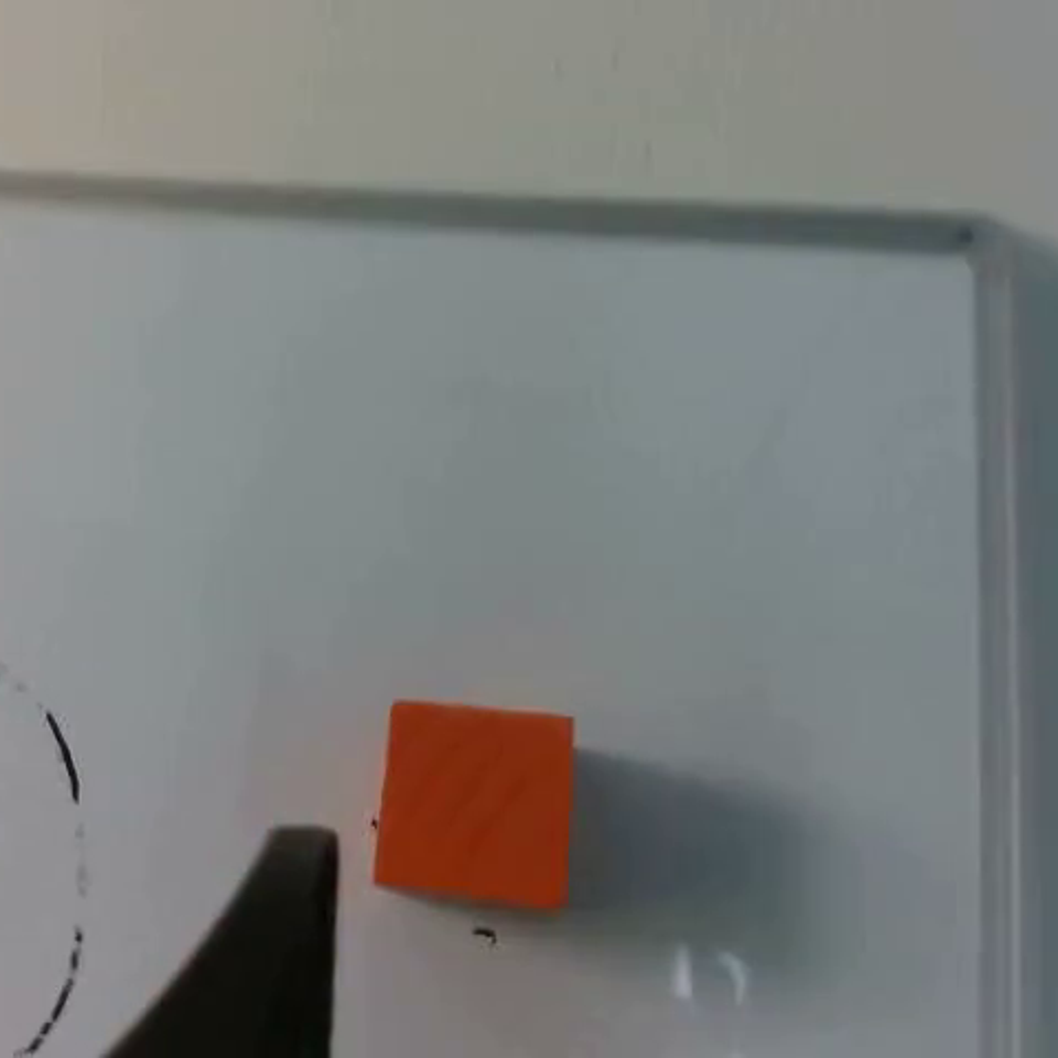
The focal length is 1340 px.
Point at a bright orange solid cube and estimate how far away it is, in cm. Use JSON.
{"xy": [477, 783], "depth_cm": 33.5}
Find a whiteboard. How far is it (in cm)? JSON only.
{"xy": [228, 479], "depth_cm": 42.9}
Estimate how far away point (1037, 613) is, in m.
0.388
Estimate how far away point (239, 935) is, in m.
0.093
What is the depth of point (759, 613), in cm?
39.5
